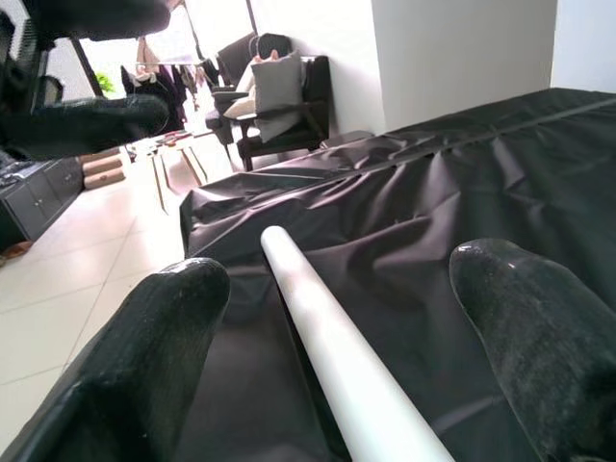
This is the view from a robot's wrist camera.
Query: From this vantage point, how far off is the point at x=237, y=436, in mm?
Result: 197 millimeters
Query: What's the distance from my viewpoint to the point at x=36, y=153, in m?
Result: 0.174 meters
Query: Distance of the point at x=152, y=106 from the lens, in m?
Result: 0.173 meters
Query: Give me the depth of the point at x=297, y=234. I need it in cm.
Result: 38.6 centimeters
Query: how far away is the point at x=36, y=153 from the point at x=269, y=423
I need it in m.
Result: 0.170 meters
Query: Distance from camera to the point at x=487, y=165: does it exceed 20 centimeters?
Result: yes
